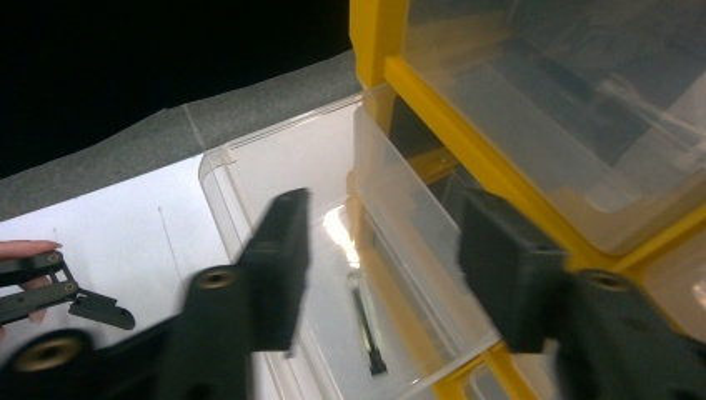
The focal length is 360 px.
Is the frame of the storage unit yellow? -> Yes, it's yellow.
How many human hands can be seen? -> One hand
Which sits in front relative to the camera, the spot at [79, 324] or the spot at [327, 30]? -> The spot at [79, 324]
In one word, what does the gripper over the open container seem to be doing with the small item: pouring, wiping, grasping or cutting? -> Grasping
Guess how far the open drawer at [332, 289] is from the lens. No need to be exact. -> ~32 centimeters
